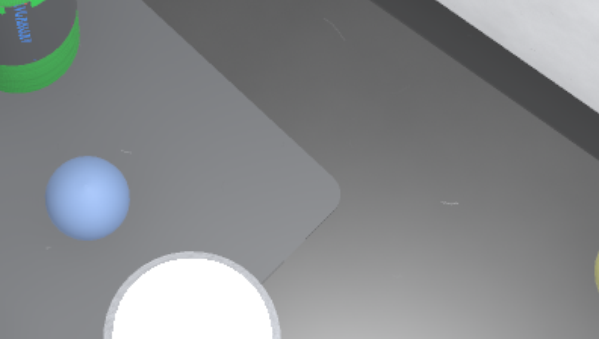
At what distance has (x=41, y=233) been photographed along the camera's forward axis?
0.940 metres

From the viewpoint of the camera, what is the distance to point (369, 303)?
0.944 m

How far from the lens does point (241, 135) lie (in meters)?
0.962

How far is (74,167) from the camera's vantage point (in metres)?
0.914
